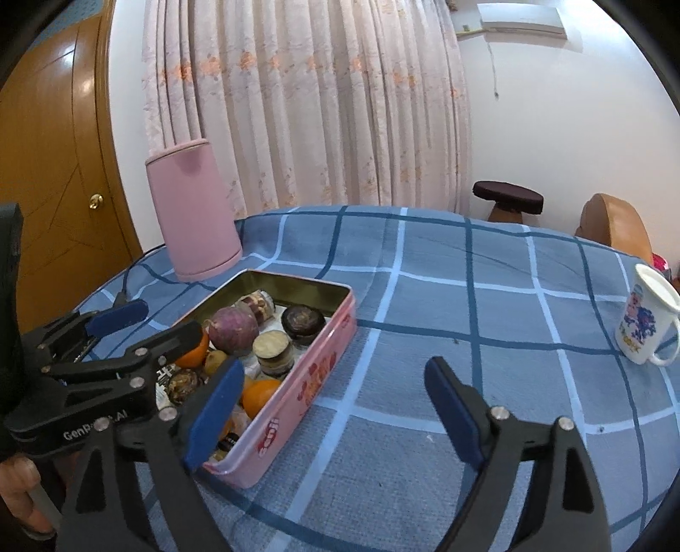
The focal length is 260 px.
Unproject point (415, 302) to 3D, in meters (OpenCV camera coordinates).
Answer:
(0.098, 0.013, 0.295)

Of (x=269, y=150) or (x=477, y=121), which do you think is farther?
(x=477, y=121)

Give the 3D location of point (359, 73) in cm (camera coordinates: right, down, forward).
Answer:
(14.7, -114.8, 101.2)

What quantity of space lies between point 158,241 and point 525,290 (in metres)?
1.244

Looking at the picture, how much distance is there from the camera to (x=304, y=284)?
0.919 feet

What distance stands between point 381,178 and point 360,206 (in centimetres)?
118.8

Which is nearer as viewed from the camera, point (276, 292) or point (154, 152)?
point (276, 292)

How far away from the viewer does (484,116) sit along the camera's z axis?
1.695 metres

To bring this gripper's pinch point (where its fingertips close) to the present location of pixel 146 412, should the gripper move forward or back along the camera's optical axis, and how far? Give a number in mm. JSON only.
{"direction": "back", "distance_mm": 49}

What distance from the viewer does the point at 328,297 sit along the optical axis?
27.4 cm

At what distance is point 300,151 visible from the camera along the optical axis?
1.137 meters

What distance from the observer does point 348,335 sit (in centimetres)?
24.9

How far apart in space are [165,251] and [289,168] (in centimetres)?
80.7

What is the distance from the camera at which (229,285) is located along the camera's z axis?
0.292 meters

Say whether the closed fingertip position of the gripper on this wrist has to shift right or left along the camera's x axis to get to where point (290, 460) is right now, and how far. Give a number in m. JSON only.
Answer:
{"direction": "left", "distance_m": 0.031}

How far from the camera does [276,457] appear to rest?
0.526 feet

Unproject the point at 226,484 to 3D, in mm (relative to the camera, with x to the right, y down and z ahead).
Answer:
(-76, 139, 137)

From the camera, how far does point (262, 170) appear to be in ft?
3.291

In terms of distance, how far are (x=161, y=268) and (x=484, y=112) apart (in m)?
2.679

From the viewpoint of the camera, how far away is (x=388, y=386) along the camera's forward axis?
205 millimetres

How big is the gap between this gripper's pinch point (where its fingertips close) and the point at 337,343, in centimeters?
9.9

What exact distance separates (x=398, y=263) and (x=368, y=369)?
0.189m

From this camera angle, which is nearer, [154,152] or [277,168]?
[154,152]

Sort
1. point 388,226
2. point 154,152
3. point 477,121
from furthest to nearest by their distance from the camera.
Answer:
point 477,121 → point 154,152 → point 388,226

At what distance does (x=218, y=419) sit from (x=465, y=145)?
8.488ft

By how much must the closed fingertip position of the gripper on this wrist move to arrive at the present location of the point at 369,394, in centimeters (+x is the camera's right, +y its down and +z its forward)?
(3.0, 4.8, 7.1)

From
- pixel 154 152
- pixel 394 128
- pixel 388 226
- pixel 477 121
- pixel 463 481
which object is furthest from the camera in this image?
pixel 477 121
